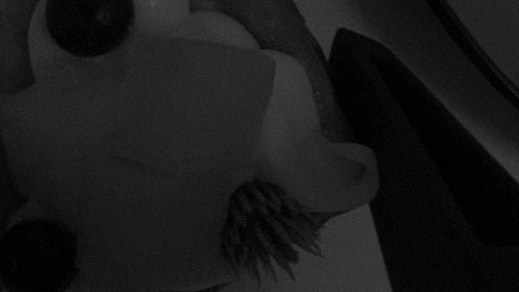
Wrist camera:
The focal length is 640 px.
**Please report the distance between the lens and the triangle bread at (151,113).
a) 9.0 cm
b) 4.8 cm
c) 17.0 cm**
a

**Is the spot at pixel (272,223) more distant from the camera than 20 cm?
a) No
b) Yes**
a

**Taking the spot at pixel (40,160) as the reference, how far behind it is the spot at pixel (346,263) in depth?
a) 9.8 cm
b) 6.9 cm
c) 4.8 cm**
b

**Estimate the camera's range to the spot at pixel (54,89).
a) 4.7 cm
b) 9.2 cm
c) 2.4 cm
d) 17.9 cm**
b

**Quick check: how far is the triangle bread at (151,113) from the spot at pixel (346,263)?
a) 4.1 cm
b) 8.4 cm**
b

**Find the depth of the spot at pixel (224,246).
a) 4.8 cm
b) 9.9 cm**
b

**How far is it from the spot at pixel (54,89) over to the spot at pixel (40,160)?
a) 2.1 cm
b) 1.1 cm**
b

